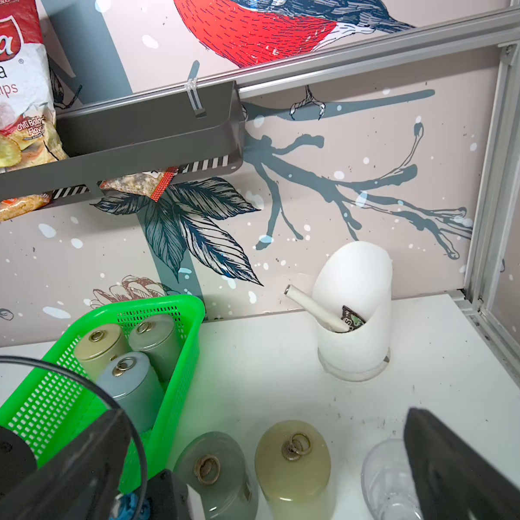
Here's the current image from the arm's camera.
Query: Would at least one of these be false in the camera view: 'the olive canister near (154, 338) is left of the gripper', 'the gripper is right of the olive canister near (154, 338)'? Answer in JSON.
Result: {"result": "no"}
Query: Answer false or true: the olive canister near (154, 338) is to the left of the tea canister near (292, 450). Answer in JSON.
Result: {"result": "true"}
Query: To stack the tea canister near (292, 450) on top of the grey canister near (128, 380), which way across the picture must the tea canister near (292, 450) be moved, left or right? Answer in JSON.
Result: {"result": "left"}
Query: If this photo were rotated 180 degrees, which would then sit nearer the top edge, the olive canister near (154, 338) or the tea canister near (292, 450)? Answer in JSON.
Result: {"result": "the tea canister"}
